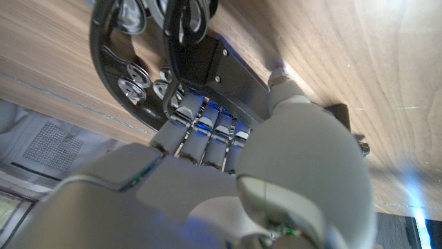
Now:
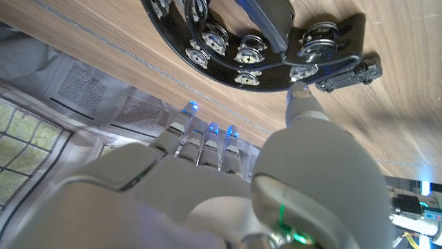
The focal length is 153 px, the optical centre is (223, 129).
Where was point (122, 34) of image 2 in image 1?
[99, 102]
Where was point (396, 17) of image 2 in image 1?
[377, 106]
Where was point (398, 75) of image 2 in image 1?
[385, 145]
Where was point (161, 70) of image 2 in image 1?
[143, 129]
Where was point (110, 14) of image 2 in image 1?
[85, 87]
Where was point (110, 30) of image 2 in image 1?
[86, 98]
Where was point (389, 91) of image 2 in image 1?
[378, 155]
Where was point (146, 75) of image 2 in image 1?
[126, 131]
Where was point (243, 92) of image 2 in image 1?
hidden
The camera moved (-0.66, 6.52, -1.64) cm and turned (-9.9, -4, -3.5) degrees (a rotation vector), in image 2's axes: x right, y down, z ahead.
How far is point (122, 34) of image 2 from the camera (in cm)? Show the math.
Match in image 1: (99, 102)
Lens distortion: small, but non-square pixels can throw off triangulation
Depth ≈ 31.3 cm
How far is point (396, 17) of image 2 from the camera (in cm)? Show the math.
Match in image 1: (377, 106)
Lens distortion: small, but non-square pixels can throw off triangulation
Depth ≈ 14.9 cm
